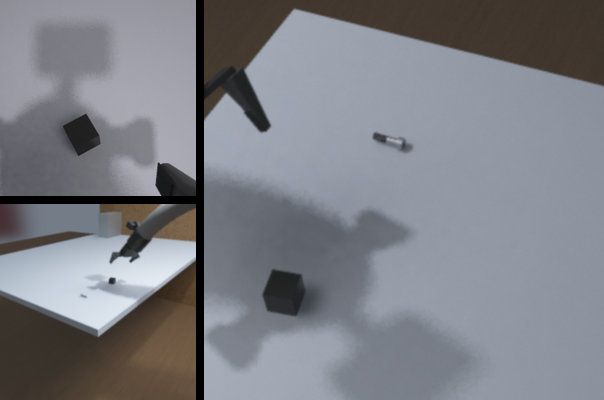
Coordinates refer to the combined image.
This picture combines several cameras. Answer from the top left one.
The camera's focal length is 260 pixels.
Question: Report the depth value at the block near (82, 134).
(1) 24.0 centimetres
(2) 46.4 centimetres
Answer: 1

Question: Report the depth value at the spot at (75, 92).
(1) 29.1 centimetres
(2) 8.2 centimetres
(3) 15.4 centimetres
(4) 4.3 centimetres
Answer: 1

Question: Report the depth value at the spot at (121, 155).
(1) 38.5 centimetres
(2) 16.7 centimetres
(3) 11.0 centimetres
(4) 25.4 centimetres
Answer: 4

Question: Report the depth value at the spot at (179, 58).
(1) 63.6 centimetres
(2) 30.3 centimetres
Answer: 2

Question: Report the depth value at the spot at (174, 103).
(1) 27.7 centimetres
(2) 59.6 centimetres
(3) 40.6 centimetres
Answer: 1

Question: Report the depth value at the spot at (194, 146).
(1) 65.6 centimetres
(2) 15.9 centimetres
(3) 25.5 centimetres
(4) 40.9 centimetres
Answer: 3

